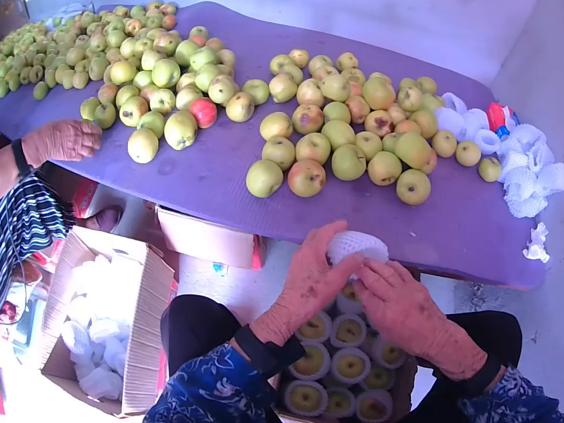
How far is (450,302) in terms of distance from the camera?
851mm

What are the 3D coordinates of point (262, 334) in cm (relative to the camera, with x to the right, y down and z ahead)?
(-2.7, 13.4, 31.0)

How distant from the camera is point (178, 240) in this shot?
2.418 ft

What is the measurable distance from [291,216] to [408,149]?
24.0 cm

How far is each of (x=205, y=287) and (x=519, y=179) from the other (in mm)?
885

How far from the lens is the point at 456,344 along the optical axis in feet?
0.885

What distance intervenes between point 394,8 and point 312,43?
31.4 cm

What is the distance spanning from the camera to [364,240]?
375mm

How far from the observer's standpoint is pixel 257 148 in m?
0.583

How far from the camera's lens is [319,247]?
354mm

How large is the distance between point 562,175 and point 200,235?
0.836 meters

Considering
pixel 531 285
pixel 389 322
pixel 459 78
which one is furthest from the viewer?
pixel 459 78

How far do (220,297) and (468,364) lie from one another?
711mm

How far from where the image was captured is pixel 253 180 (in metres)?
0.489

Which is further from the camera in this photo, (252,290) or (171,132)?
(252,290)

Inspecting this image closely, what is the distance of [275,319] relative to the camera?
31.8 cm

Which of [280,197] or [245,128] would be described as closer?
[280,197]

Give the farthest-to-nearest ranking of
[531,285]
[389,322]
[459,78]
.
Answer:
[459,78]
[531,285]
[389,322]

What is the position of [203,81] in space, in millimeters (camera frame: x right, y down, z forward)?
(-185, -277, 599)

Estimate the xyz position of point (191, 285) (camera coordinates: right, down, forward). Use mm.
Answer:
(-280, 220, 851)

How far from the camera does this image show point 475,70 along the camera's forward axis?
32.04 inches

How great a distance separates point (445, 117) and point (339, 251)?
471mm

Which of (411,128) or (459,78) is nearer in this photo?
(411,128)
